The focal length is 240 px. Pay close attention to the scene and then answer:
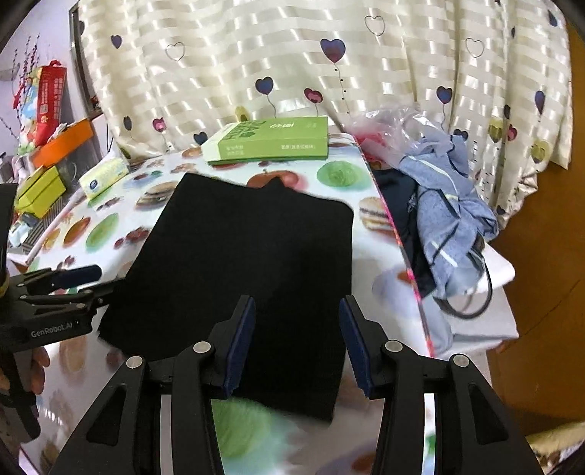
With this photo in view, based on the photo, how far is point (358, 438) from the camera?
0.11m

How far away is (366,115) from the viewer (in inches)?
18.73

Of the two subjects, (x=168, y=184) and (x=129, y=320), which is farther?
(x=168, y=184)

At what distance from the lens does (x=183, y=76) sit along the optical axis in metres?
0.42

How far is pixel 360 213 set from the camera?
0.28 meters

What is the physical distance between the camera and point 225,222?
0.22 m

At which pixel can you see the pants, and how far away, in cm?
(251, 261), 19.3 cm

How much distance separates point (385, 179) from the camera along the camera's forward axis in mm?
424

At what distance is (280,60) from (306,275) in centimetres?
48.1

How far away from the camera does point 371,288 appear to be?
7.91 inches

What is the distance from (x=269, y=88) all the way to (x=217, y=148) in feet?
0.69

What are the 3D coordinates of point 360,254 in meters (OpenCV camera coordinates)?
(0.069, 0.017, 0.232)

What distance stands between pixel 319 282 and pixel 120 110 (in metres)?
0.65

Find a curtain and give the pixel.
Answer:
(297,55)

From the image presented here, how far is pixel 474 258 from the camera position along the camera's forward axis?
0.35m

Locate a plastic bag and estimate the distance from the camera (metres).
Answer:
[385,124], 0.453 metres

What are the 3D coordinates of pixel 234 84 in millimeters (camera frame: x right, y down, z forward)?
(-140, -366, 465)

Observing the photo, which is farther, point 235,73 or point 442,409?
point 235,73

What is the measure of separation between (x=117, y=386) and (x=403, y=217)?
1.458 feet

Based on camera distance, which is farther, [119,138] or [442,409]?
[119,138]
